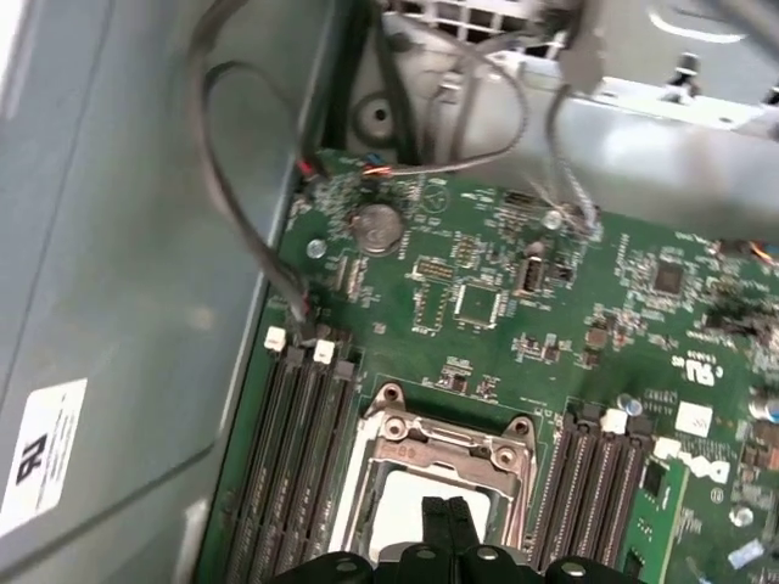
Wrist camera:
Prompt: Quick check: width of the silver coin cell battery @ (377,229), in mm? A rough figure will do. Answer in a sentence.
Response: I'd say 22 mm.

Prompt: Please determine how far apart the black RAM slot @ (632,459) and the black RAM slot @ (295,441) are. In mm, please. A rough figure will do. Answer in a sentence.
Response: The distance is about 138 mm.

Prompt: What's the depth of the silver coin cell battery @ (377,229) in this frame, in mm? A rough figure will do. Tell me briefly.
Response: Maybe 201 mm.

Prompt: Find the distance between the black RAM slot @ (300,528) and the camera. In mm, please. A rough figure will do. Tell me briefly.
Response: 202 mm.

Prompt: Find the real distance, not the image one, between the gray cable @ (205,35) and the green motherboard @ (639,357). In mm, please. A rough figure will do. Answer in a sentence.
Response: It comes to 190 mm.

